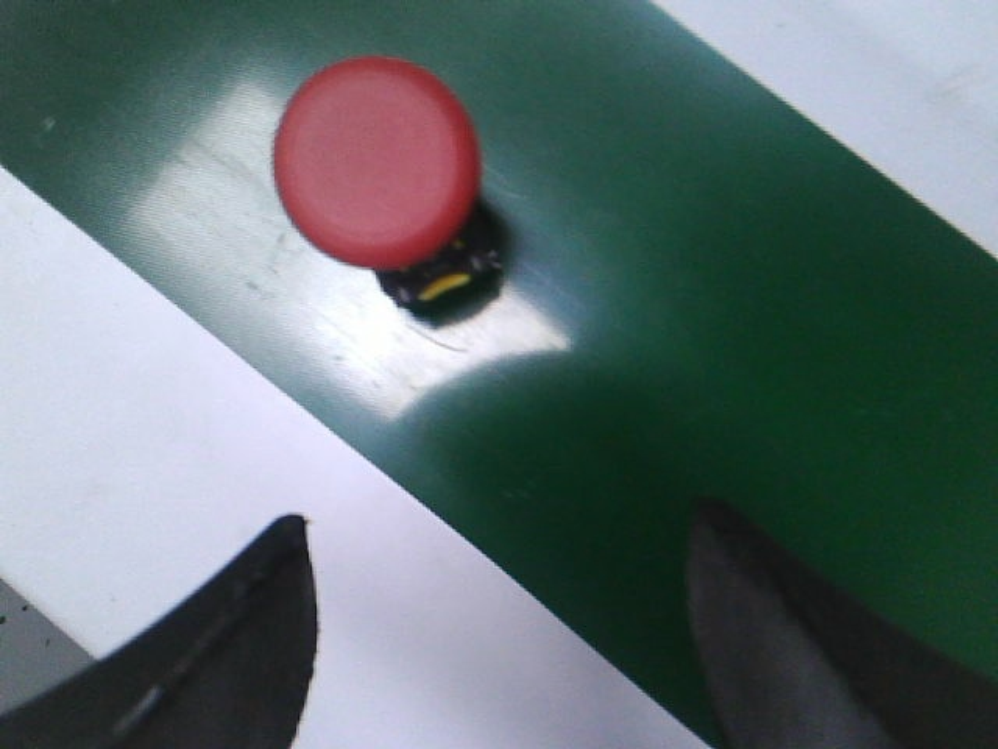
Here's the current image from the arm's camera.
Input: Before grasping the red button, what lateral and vertical alignment move is needed?
(A) 2.1 cm to the left / 5.9 cm down
(B) 2.1 cm to the right / 5.9 cm down
(C) 2.1 cm to the left / 5.9 cm up
(D) 2.1 cm to the right / 5.9 cm up
Output: (C) 2.1 cm to the left / 5.9 cm up
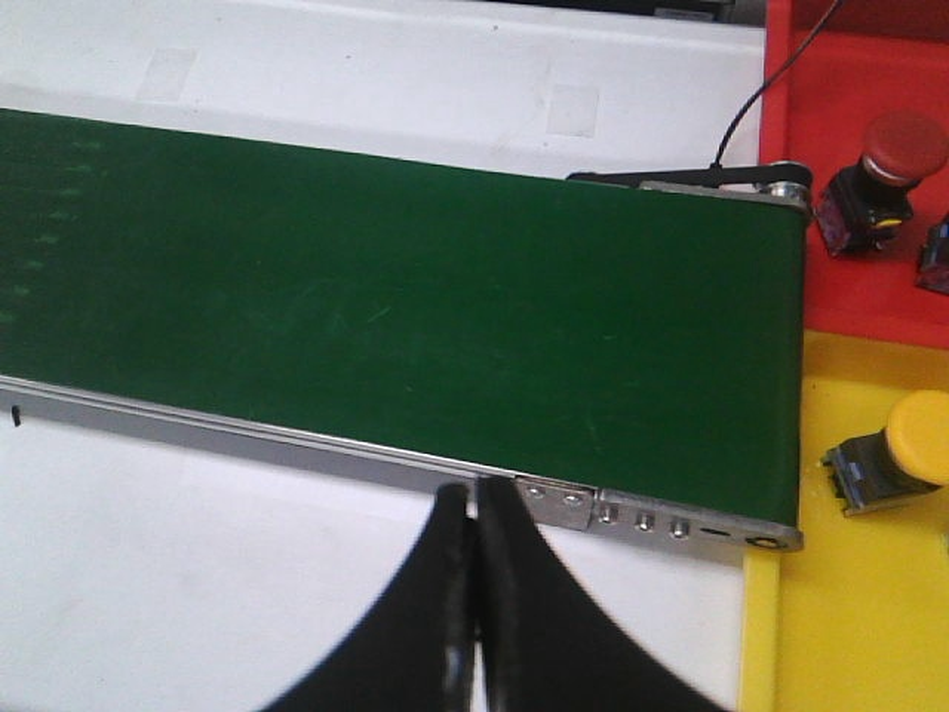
Input: Before grasping the red button, what lateral and vertical alignment move is needed?
(A) 19.9 cm to the left / 3.5 cm up
(B) 19.9 cm to the left / 3.5 cm down
(C) 19.9 cm to the right / 3.5 cm down
(D) 19.9 cm to the right / 3.5 cm up
Output: (D) 19.9 cm to the right / 3.5 cm up
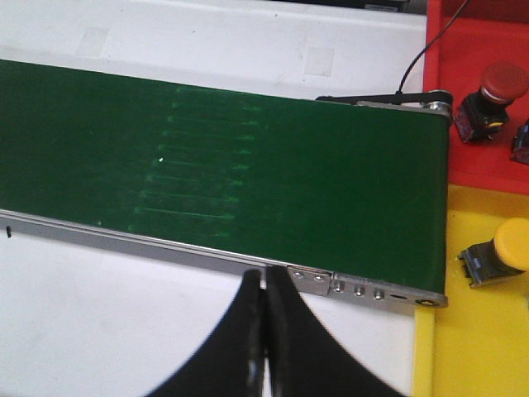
Input: Before grasping the yellow tray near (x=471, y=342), what lateral and vertical alignment move is needed?
(A) 16.4 cm to the right / 16.0 cm up
(B) 16.4 cm to the right / 16.0 cm down
(C) 16.4 cm to the left / 16.0 cm down
(D) 16.4 cm to the left / 16.0 cm up
Output: (B) 16.4 cm to the right / 16.0 cm down
